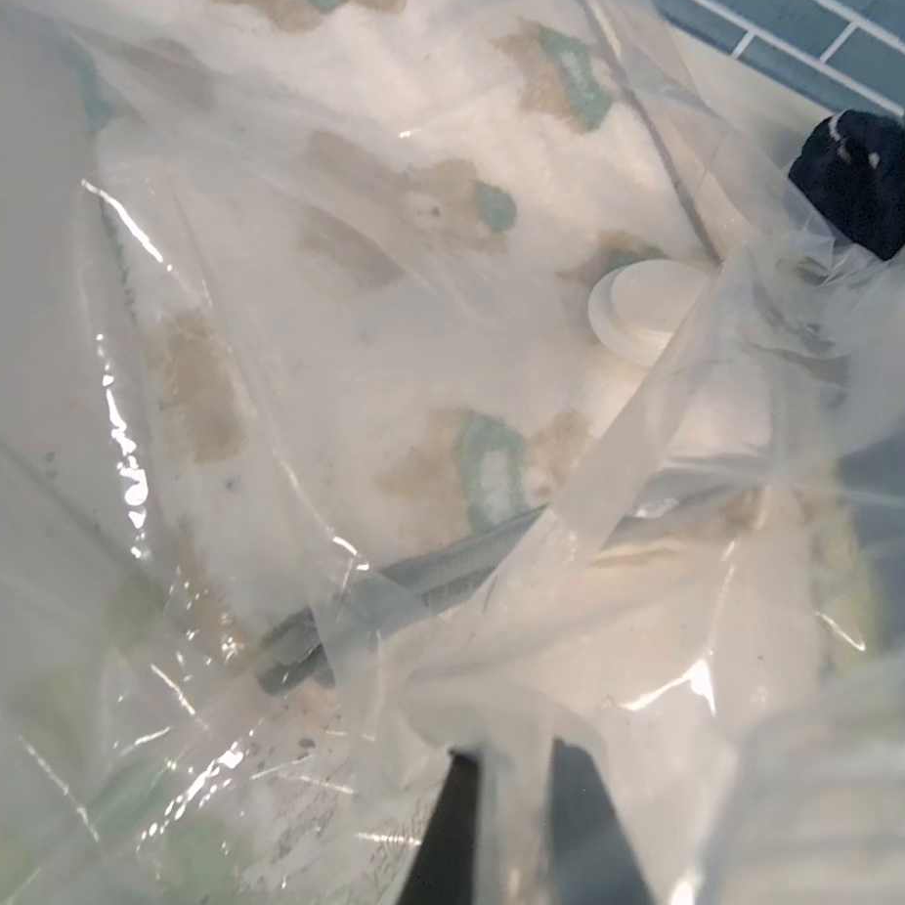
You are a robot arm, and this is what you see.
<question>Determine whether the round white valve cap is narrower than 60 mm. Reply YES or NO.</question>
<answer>YES</answer>
